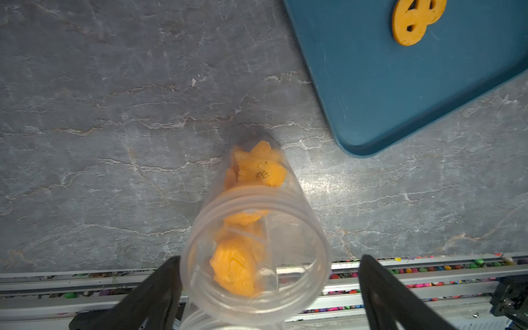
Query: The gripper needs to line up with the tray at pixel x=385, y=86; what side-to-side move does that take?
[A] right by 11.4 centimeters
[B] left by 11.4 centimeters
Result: A
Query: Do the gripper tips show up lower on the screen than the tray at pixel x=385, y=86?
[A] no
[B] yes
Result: B
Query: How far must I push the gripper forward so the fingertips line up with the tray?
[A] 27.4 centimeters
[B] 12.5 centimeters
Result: B
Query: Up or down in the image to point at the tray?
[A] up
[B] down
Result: A
